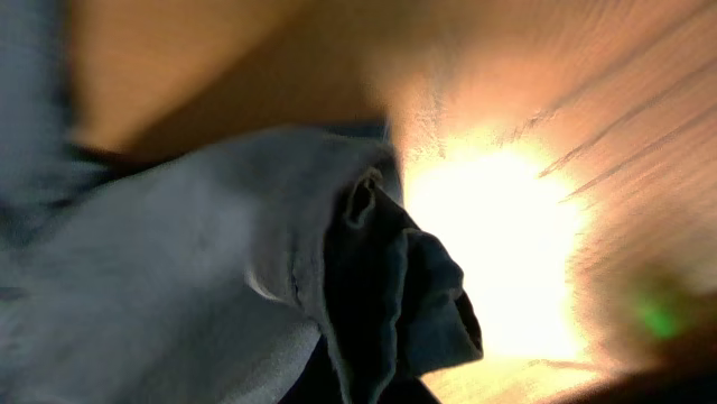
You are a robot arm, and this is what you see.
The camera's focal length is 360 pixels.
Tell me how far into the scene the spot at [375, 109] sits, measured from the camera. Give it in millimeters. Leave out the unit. 167
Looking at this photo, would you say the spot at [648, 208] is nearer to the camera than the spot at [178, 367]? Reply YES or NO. YES.
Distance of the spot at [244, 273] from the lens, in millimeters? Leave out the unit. 206
